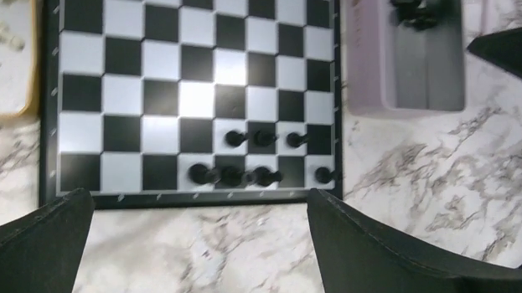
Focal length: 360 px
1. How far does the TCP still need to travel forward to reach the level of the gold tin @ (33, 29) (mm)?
168
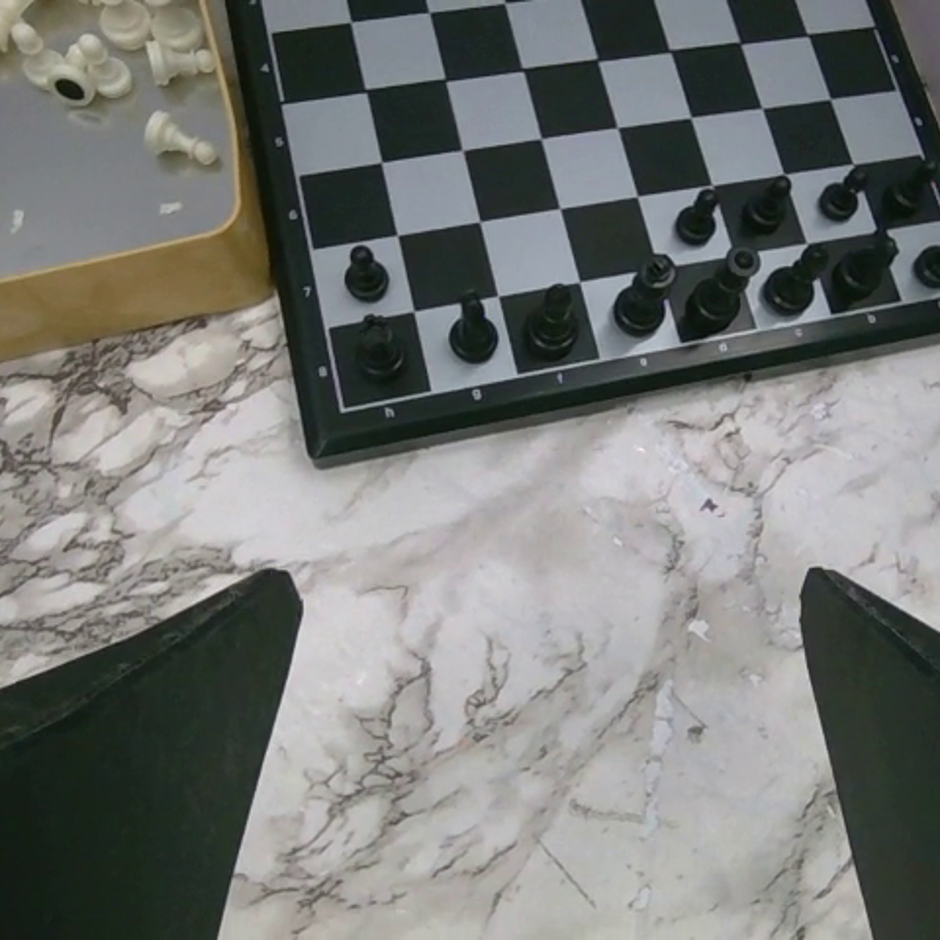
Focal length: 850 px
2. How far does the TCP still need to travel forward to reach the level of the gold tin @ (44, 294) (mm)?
144
